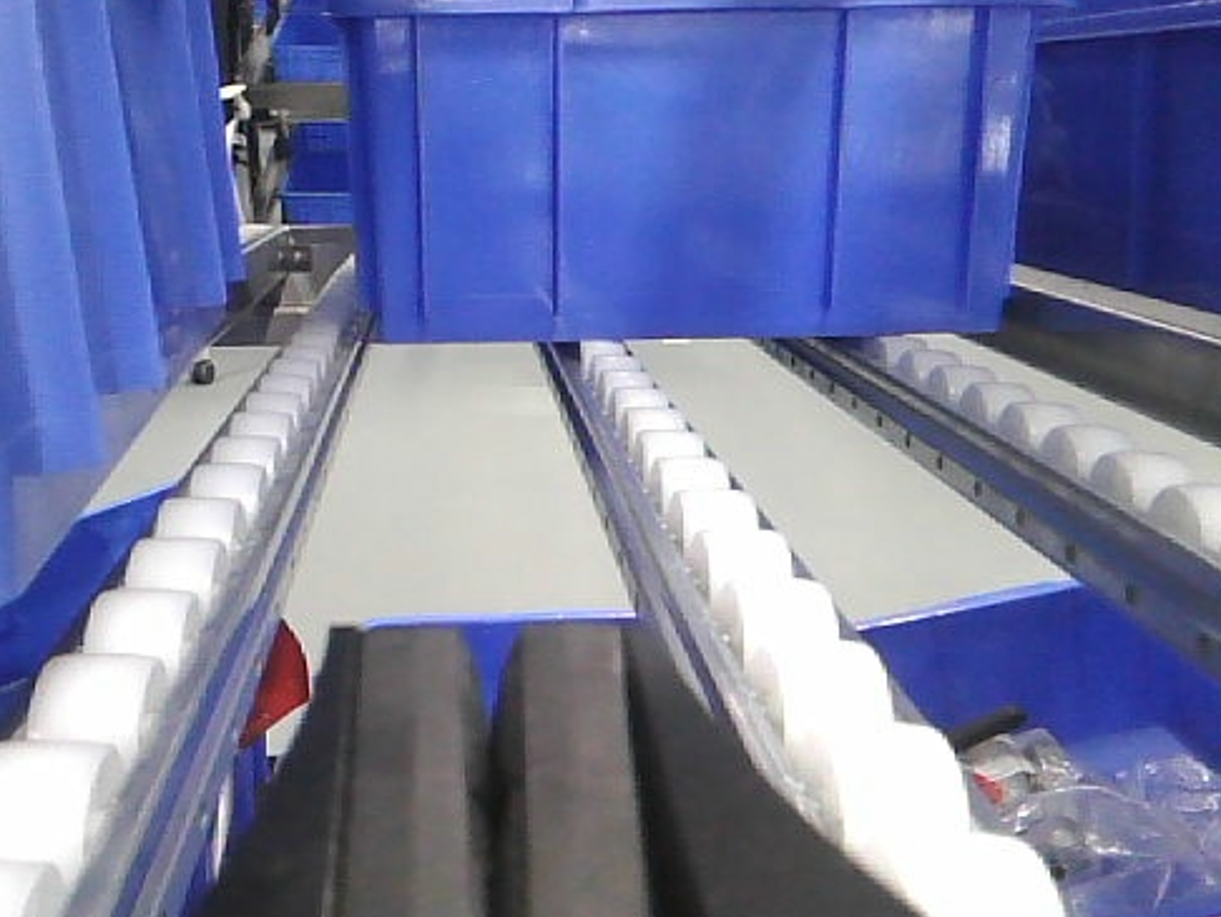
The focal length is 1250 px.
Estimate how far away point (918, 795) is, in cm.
25.1
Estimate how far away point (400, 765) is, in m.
0.09
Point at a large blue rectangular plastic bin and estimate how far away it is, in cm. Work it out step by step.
Pixel: (727, 154)
Opposite edges: (352, 162), (1020, 152)
Apparent size = √((1020 - 352)² + (162 - 152)²) = 668 px
Actual size ≈ 32.3 cm
Depth = focal length × actual size / apparent size = 1250 × 32.3 / 668 = 60.4 cm
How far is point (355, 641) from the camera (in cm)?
10.9
